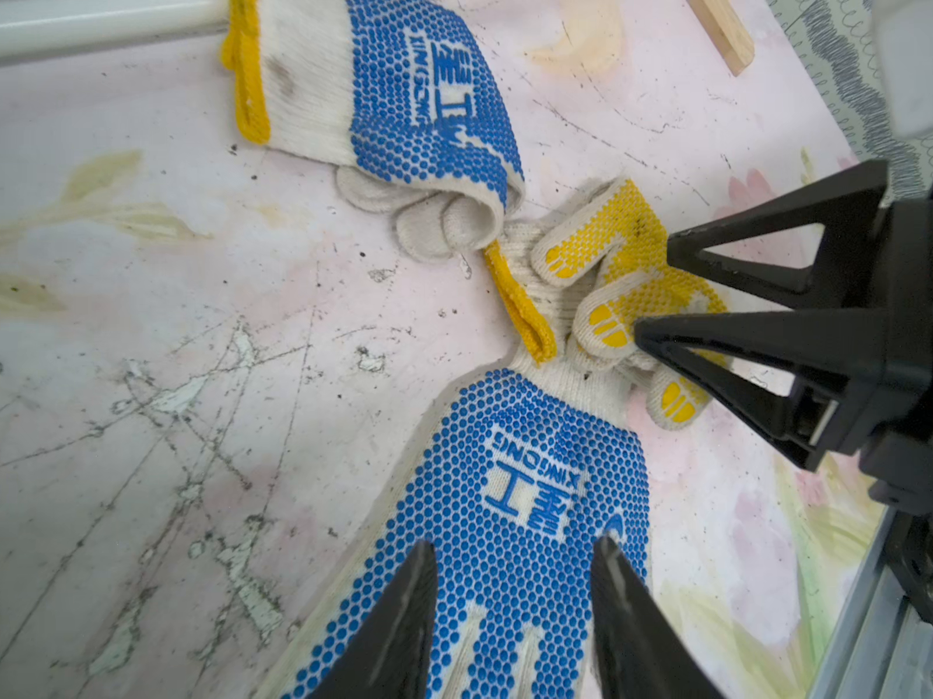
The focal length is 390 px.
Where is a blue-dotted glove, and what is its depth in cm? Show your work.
Pixel: (364, 81)
Edges: (240, 129), (511, 129)
Size in the image = 511 − 240 = 271 px
Actual size ≈ 11.5 cm
Distance = focal length × actual size / size in the image = 390 × 11.5 / 271 = 16.5 cm
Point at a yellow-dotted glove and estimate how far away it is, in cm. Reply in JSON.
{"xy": [613, 234], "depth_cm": 21.8}
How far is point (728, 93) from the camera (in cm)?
35.6
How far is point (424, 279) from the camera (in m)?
0.186
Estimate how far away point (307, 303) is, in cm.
16.1
